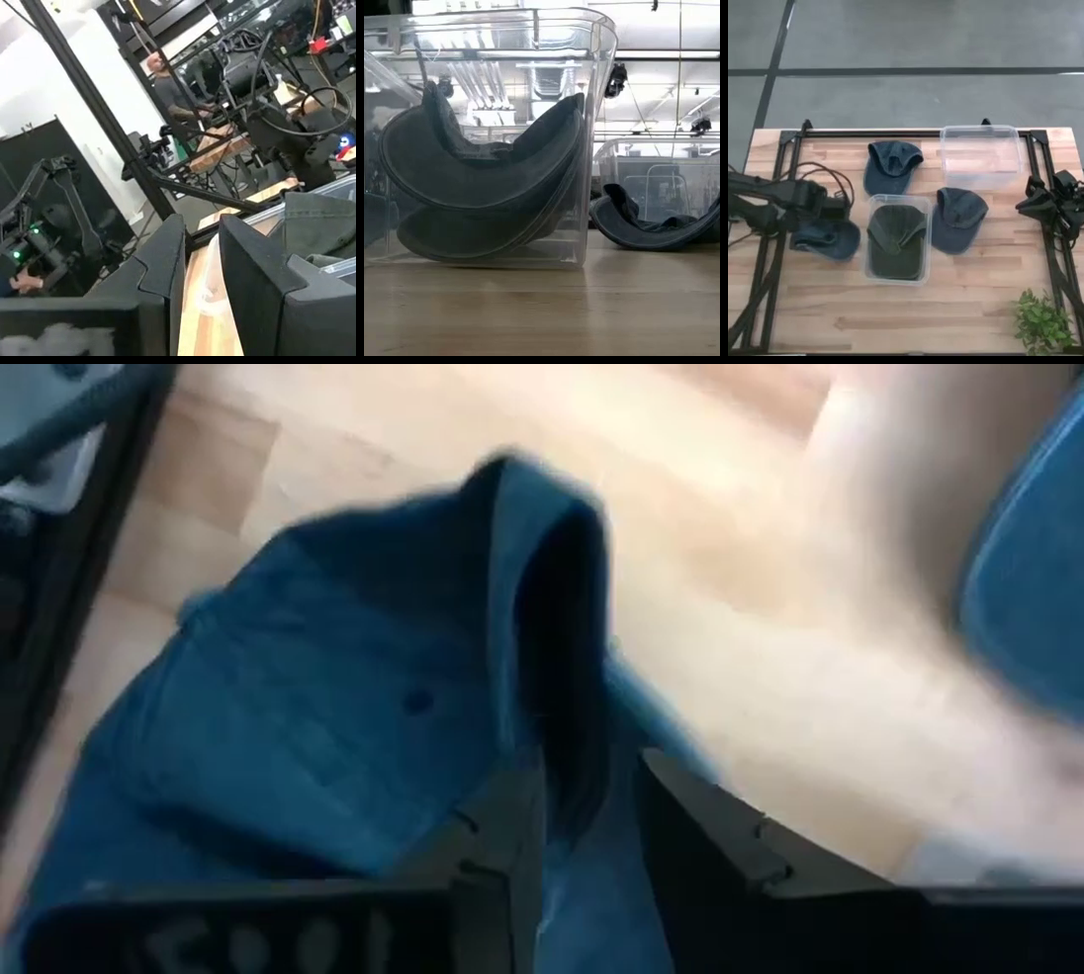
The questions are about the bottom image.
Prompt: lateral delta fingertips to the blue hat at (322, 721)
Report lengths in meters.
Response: Left 0.085m

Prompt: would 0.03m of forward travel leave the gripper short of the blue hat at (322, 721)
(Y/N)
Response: Y

